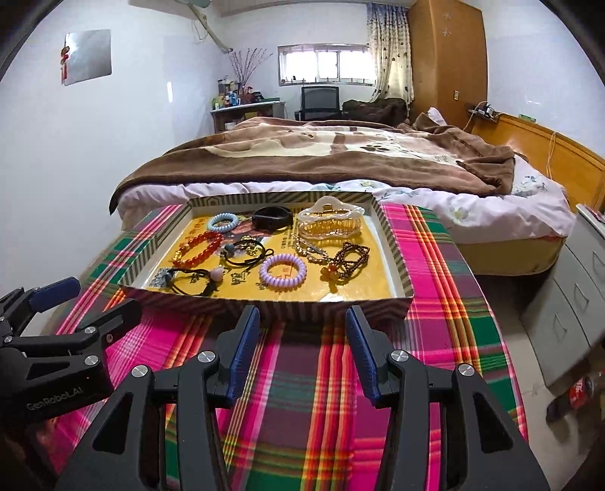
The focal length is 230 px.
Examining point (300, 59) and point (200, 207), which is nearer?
point (200, 207)

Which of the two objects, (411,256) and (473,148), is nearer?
(411,256)

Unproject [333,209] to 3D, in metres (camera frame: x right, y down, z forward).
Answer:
(0.045, -0.062, 0.319)

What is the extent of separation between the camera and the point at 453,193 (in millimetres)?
606

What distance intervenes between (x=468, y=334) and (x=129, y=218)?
938 millimetres

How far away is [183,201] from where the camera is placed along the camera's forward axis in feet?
2.04

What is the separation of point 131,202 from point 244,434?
79.9 centimetres

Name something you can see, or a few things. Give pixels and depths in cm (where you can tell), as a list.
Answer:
- shallow striped box lid [272,308]: 19.9 cm
- grey drawer cabinet [567,302]
- plaid-covered table [446,302]: 21.7 cm
- red bead bracelet [212,241]
- blue coil tie [223,222]
- purple coil tie [281,271]

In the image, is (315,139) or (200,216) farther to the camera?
(315,139)

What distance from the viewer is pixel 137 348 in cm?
18.4

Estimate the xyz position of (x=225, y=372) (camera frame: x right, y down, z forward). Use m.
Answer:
(-0.026, 0.042, 0.071)

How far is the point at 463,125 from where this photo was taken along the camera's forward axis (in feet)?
4.62

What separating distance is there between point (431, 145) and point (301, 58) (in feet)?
6.50

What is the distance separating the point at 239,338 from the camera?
89mm

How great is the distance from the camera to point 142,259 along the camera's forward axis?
10.25 inches

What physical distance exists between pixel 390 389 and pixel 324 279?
192mm

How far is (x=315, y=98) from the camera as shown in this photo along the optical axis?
2.17 m

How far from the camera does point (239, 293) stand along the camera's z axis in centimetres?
24.2
